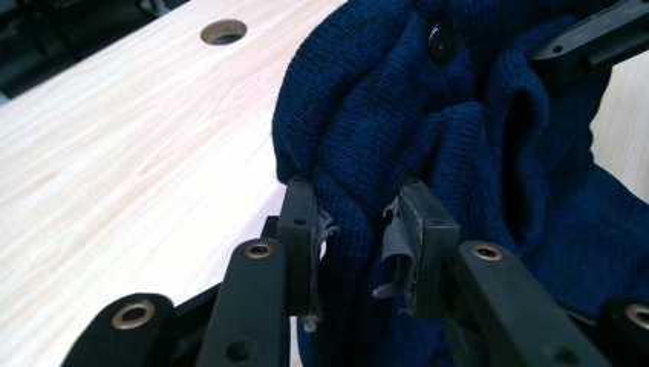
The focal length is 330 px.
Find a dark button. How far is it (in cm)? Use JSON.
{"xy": [443, 37], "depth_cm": 11.0}
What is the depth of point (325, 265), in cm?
8.7
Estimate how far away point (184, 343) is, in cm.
6.0
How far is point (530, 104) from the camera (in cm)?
11.9
